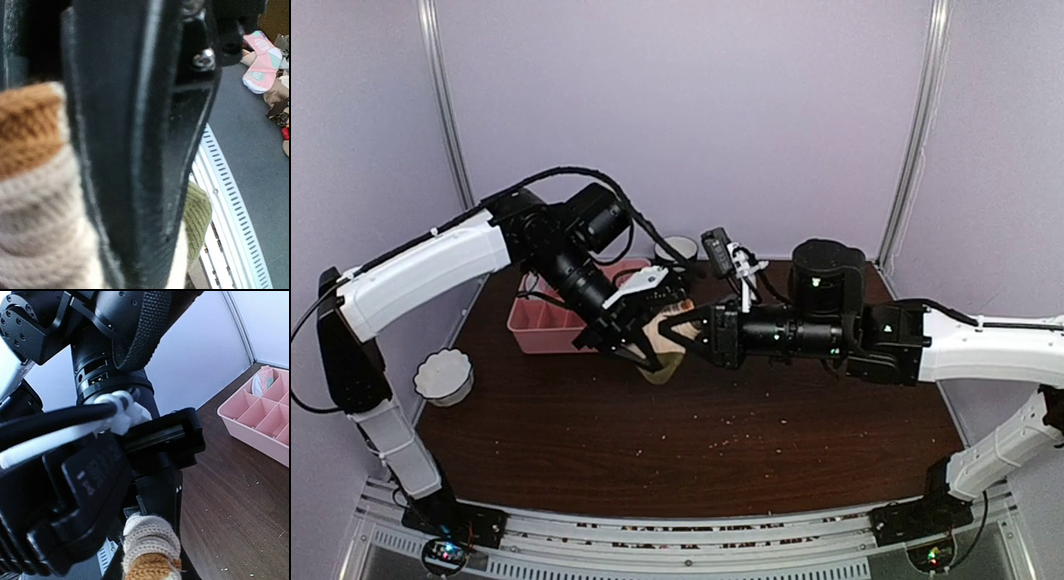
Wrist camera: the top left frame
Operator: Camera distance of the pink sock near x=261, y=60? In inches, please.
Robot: 20.5
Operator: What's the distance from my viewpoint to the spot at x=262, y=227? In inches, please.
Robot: 13.8
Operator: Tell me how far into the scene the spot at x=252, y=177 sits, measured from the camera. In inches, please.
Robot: 15.7
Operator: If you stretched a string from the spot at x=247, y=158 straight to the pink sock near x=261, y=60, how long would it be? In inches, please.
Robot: 13.1
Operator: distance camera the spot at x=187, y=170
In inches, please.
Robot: 2.2
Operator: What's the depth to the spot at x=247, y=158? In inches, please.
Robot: 16.4
